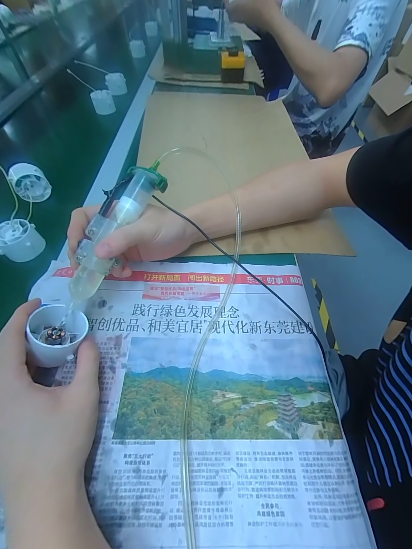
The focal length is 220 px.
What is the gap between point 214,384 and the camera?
23.1 cm

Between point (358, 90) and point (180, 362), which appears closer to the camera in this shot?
point (180, 362)

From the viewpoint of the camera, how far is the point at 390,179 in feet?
0.823

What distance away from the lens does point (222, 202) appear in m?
0.308

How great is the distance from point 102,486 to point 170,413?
7.3 cm

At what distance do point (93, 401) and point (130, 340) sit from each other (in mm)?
75

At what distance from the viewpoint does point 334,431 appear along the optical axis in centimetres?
21.2

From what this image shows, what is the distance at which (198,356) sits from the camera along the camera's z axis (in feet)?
0.808

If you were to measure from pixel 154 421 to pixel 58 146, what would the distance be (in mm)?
1625

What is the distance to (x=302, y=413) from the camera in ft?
0.717

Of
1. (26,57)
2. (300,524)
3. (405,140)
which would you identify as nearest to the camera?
(300,524)

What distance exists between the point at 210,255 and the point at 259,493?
25.6 centimetres

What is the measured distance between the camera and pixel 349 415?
0.316 meters

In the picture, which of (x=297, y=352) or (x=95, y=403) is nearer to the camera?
(x=95, y=403)

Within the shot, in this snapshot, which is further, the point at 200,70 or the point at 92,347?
the point at 200,70

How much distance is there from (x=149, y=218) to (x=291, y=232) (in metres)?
0.230

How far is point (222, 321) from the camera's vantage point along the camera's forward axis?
10.66 inches

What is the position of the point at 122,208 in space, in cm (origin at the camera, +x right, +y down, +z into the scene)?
(-8.8, -6.9, 23.6)

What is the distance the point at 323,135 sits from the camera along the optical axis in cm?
78.9

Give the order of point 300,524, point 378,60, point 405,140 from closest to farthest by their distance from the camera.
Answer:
1. point 300,524
2. point 405,140
3. point 378,60

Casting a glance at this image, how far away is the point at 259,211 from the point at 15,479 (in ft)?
1.155

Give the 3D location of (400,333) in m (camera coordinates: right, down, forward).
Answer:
(0.224, 0.068, 0.258)

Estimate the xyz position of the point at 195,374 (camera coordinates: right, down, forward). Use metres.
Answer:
(-0.011, 0.106, 0.236)
